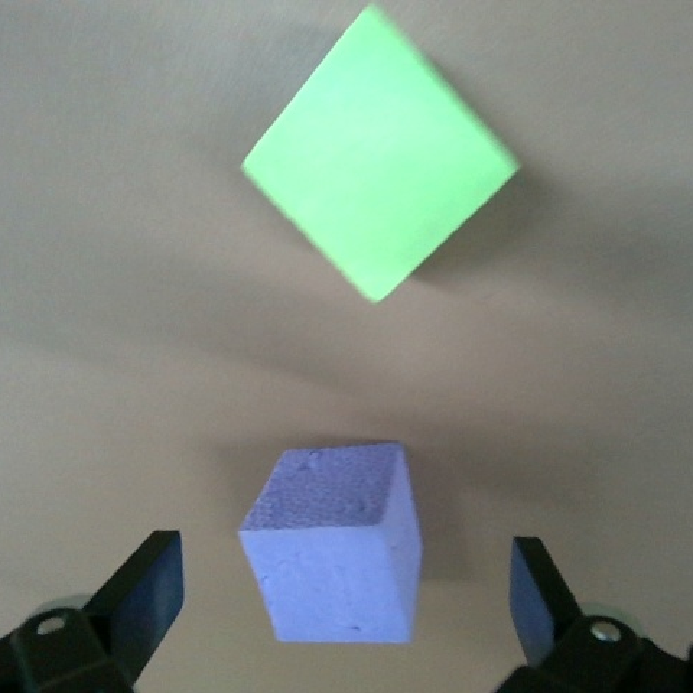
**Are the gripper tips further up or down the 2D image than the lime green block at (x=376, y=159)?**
down

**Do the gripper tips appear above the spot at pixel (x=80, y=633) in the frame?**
yes

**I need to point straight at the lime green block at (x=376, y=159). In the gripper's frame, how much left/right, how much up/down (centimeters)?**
0.8 cm to the right and 11.9 cm up

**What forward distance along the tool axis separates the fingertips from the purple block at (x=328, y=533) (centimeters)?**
~5.1 cm

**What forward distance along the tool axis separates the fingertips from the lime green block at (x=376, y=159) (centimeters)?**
~1.3 cm

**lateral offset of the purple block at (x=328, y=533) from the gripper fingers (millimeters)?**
11 mm to the left

